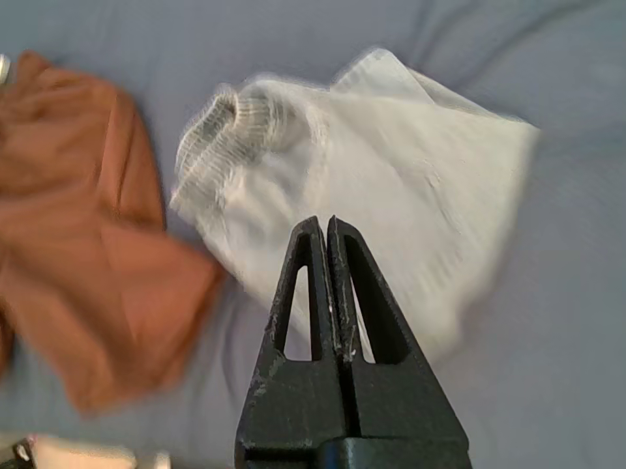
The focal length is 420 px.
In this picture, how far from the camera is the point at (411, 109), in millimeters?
427 mm
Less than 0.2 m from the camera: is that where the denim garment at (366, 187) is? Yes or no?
No
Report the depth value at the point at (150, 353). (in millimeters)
490 mm
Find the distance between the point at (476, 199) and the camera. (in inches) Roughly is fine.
16 in
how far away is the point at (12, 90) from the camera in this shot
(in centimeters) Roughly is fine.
52 cm
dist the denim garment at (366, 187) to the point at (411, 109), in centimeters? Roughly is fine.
11 cm
